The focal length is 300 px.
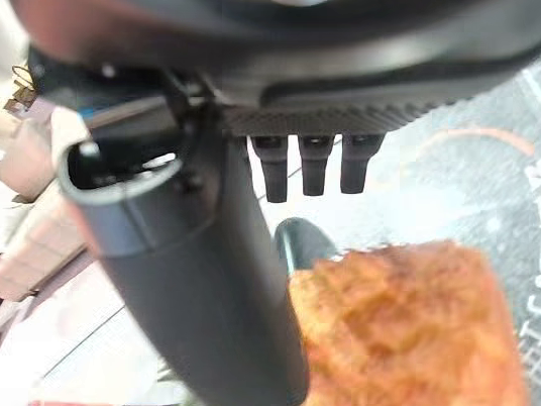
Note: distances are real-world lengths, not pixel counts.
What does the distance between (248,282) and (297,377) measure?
0.037 metres

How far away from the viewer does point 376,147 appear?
0.392 ft

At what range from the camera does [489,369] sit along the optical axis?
0.315 ft

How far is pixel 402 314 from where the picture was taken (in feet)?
0.347

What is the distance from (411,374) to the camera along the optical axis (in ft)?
0.328

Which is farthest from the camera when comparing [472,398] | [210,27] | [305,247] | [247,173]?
[305,247]

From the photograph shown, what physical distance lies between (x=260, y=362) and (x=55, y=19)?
72mm

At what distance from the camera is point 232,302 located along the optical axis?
0.059 metres

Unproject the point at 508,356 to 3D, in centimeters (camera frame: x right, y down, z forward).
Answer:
(8.2, 5.3, 9.8)

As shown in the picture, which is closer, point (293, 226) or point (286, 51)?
point (286, 51)

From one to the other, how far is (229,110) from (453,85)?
0.041 meters

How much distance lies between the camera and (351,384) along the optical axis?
10.6 centimetres

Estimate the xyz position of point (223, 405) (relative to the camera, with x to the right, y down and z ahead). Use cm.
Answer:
(-1.2, 5.0, 7.3)

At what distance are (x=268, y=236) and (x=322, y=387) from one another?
7.7 cm

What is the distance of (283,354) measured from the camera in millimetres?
72

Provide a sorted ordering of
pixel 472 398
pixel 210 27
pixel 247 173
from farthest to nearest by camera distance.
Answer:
pixel 472 398 → pixel 247 173 → pixel 210 27

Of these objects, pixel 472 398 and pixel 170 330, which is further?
pixel 472 398

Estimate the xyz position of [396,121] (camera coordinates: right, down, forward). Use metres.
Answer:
(0.031, -0.020, 0.074)

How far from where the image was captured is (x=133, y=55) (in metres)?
0.047

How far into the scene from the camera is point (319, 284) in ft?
0.404

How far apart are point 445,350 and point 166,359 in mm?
91

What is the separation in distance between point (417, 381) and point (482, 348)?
0.082 feet
